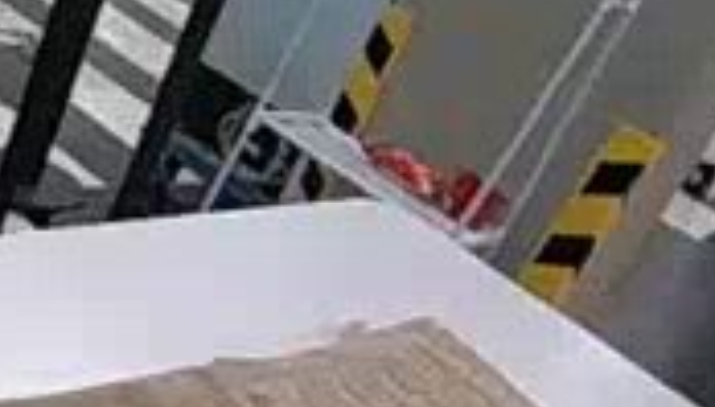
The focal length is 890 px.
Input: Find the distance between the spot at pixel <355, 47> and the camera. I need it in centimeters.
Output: approximately 230.4 centimeters
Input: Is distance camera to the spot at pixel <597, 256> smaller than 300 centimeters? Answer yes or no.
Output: yes
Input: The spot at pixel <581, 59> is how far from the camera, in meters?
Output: approximately 1.998 meters
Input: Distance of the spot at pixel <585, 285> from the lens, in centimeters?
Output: approximately 229.0 centimeters
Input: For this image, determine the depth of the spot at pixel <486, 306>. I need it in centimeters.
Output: approximately 50.5 centimeters
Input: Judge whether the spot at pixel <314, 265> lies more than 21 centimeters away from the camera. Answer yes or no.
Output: yes
